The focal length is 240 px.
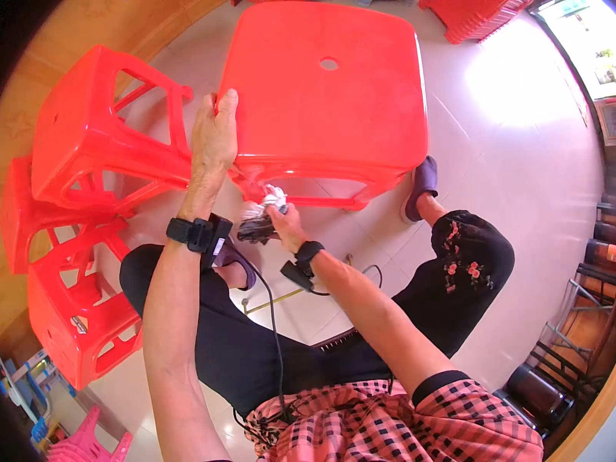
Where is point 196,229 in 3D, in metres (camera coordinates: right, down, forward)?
(-0.120, -0.002, 0.234)

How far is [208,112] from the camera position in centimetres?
24.4

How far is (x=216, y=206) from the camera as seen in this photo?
2.188 feet

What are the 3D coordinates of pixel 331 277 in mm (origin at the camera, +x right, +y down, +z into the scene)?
(38, 76, 384)

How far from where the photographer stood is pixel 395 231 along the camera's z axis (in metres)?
0.74

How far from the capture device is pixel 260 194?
1.766 feet

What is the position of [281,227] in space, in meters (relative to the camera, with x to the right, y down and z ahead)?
(-0.052, -0.007, 0.468)

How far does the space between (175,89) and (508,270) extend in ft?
3.02

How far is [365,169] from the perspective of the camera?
0.32m

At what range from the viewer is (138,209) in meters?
0.66

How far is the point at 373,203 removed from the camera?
2.386ft

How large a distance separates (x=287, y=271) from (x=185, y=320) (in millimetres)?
251

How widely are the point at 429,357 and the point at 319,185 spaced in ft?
1.94

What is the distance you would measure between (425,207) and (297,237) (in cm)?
40.0

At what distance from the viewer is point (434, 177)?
677mm

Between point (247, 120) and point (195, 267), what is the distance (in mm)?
182

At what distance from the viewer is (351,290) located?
34.6cm
